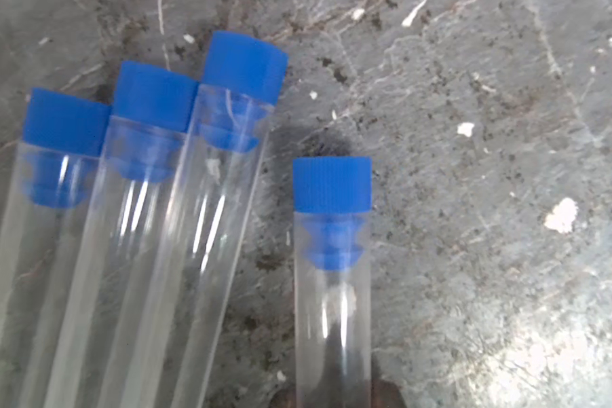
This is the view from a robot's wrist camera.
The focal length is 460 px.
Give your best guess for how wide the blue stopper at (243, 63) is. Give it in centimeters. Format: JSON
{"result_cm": 1.1}
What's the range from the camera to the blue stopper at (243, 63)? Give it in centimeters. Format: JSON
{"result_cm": 9.0}
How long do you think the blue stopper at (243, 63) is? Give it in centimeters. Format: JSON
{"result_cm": 1.5}
